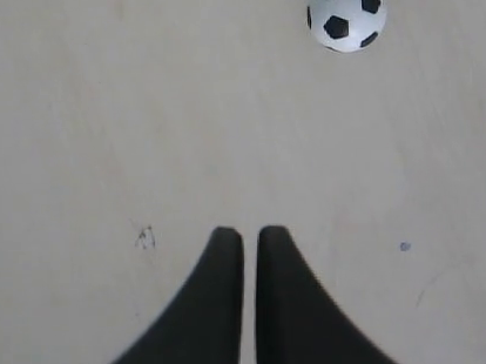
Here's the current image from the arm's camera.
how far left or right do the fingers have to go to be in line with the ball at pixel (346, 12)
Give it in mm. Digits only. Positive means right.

41

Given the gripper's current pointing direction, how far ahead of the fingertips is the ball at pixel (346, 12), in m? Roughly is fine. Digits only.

0.14

